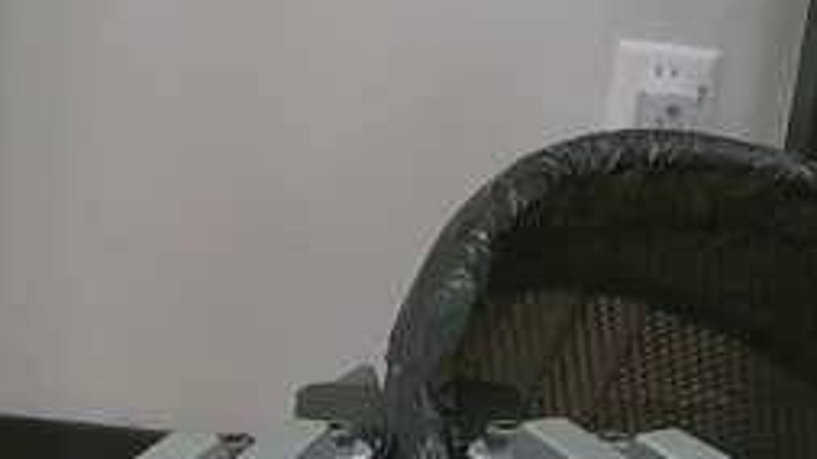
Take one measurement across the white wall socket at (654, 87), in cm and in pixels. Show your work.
Actual size ≈ 8.1 cm
Opposite edges: (612, 82), (711, 94)
Size in the image = √((711 − 612)² + (94 − 82)²) = 100 px
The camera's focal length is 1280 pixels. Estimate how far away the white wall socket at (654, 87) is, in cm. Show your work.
Depth = focal length × actual size / size in the image = 1280 × 8.1 / 100 = 103.7 cm
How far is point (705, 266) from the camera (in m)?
0.284
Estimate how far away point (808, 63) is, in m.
0.903
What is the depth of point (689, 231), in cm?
27.9
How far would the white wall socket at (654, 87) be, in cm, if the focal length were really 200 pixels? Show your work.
Depth = focal length × actual size / size in the image = 200 × 8.1 / 100 = 16.2 cm
